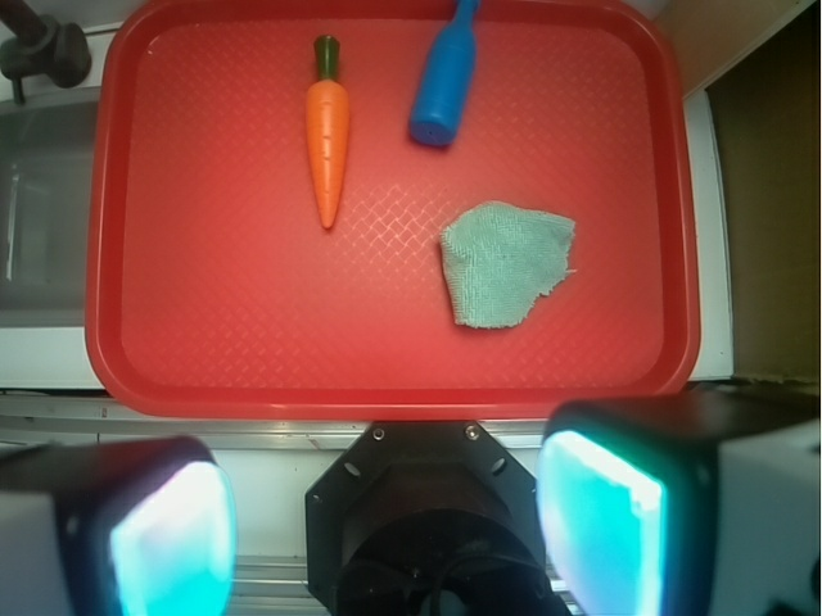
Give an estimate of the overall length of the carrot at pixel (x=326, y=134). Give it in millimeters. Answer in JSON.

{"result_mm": 138}

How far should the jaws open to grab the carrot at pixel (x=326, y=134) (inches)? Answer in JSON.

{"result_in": 1.1}

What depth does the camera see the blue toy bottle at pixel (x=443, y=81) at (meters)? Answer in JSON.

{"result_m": 0.276}

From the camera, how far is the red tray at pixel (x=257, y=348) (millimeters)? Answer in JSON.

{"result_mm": 294}

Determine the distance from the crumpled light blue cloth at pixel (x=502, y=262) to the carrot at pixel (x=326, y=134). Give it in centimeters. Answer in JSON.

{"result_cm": 14.9}

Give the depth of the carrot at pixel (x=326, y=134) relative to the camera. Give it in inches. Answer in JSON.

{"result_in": 11.2}

